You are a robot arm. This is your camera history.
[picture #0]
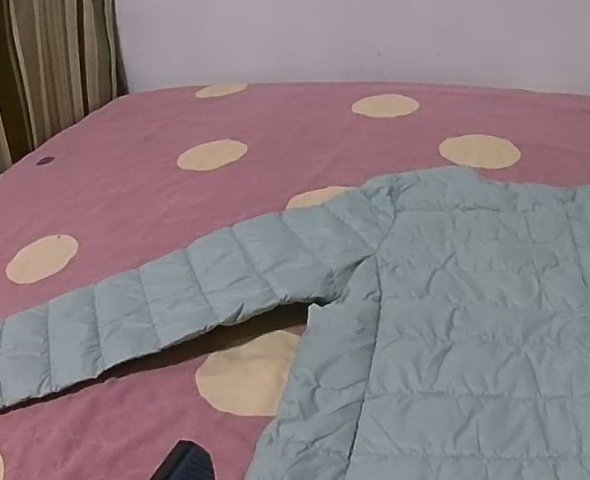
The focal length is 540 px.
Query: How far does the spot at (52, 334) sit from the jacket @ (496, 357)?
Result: 35.5 cm.
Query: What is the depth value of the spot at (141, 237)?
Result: 56.6 cm.
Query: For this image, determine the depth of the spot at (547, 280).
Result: 38.8 cm.
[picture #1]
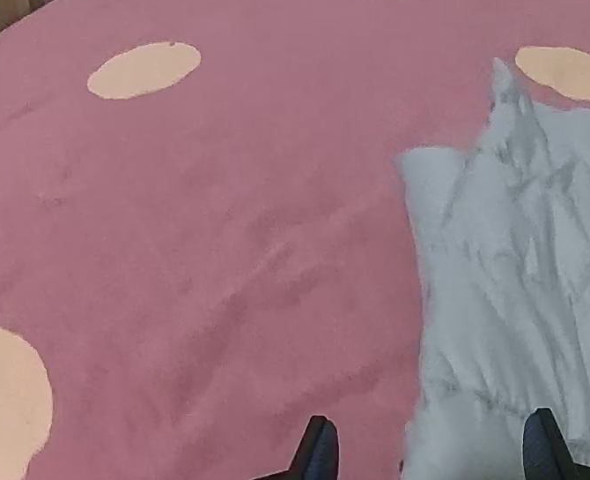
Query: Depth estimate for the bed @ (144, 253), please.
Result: 25.0 cm.
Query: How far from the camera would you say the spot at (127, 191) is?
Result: 28.9 cm.
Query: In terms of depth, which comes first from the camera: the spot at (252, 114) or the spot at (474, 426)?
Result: The spot at (474, 426).
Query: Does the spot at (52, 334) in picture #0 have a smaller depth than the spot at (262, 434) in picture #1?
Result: No.
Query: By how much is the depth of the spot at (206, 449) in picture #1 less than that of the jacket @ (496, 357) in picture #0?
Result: 16.0 cm.
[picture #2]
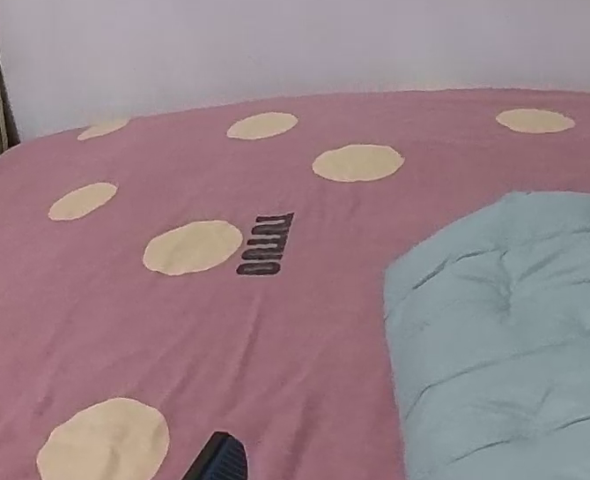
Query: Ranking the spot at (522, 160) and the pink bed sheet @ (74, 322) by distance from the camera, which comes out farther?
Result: The spot at (522, 160).
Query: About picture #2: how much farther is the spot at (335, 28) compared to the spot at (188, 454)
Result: 50.6 cm.
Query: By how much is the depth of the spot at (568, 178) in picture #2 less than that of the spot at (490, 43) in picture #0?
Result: 28.5 cm.
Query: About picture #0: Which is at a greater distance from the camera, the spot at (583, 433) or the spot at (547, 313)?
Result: The spot at (547, 313).
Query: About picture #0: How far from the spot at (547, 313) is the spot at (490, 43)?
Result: 57.8 cm.
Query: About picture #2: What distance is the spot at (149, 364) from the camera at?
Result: 37.8 cm.
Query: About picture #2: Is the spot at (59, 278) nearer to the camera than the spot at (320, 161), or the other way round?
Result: The spot at (59, 278).
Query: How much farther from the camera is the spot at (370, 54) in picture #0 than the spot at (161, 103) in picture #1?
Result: 50.9 cm.
